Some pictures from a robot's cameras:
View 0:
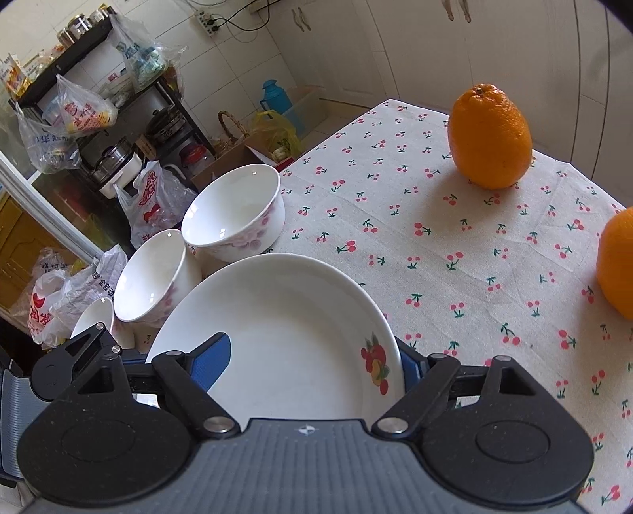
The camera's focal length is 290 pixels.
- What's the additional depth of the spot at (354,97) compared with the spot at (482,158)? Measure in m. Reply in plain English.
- By about 1.115 meters.
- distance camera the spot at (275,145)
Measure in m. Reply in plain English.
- Estimated at 1.241 meters.
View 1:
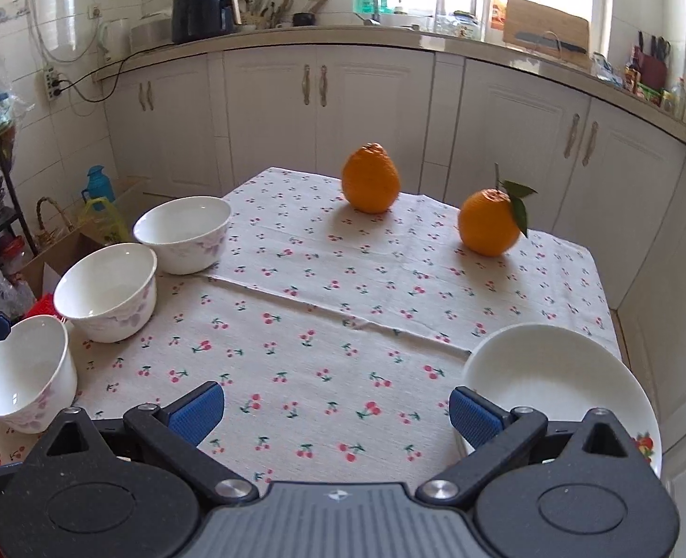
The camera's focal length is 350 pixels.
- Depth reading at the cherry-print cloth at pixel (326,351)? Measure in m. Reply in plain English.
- The depth is 0.289 meters.
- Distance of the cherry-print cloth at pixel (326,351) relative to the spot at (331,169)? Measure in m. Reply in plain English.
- They're about 1.014 meters apart.
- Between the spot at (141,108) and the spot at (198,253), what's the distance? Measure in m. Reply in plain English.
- About 1.491 meters, straight-line.
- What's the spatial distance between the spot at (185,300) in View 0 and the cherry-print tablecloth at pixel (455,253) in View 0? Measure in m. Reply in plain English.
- I'd say 0.201 meters.
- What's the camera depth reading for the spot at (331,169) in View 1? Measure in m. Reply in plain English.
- 1.199 meters.
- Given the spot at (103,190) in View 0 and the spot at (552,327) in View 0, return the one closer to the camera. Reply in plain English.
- the spot at (552,327) in View 0
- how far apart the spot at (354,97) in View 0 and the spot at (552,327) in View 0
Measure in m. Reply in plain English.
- Best guess: 1.496 meters.
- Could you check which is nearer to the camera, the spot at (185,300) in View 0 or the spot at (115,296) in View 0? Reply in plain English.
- It's the spot at (185,300) in View 0.
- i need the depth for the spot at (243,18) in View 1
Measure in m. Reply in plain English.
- 1.271 meters or so.
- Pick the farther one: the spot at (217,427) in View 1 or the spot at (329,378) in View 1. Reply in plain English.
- The spot at (329,378) in View 1, it's more distant.
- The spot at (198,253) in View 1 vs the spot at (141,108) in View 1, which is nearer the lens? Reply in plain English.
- The spot at (198,253) in View 1 is nearer.
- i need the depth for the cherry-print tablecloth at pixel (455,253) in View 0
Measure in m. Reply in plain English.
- 0.212 meters.
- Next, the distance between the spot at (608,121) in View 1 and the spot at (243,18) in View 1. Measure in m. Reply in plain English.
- Close to 1.543 meters.
